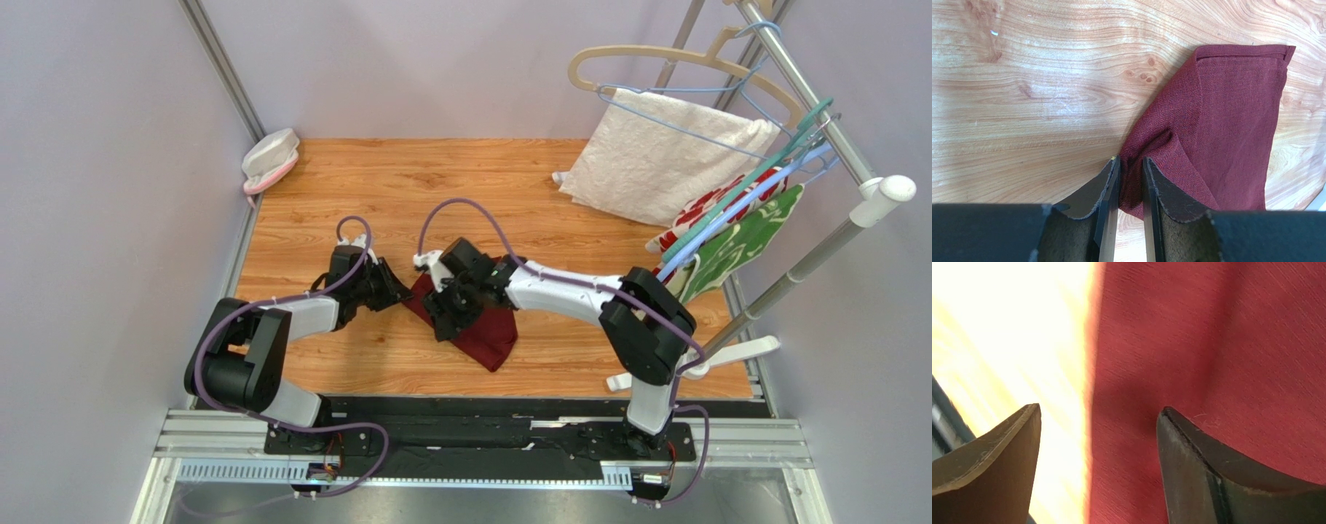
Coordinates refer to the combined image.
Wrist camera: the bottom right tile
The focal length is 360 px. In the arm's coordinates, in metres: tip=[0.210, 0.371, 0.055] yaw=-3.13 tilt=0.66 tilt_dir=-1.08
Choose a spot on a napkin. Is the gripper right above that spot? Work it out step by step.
Napkin: at (1289, 340)
Where the gripper would land: (1124, 382)
Gap right in the picture ≈ 0.072 m
Gap up in the picture ≈ 0.028 m
Picture right, in the arm's axes = (cos(yaw), sin(yaw)) = (cos(-3.13), sin(-3.13)) = (-1.000, -0.012)
Picture up, in the arm's axes = (-sin(yaw), cos(yaw)) = (0.012, -1.000)
Move = gap right × picture right + gap up × picture up = 0.072 × (-1.000, -0.012) + 0.028 × (0.012, -1.000) = (-0.072, -0.029) m
Target = tip + move = (0.210, 0.371) + (-0.072, -0.029) = (0.138, 0.342) m
Distance to move = √((-0.072)² + (-0.029)²) = 0.078 m
Lined up (within 0.02 m)? 0.078 ≥ 0.02, so no
